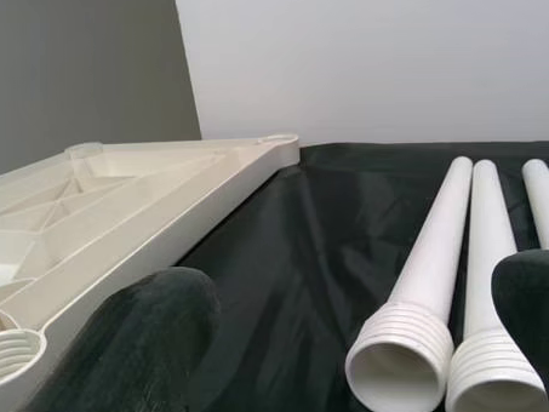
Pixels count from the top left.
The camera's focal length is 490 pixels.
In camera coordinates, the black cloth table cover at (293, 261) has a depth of 379 mm.
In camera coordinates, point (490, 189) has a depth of 409 mm.
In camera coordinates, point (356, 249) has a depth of 386 mm.
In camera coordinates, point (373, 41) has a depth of 647 mm.
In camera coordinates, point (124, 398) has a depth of 63 mm.
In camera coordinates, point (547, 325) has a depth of 78 mm.
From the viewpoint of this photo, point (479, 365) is 192 mm away.
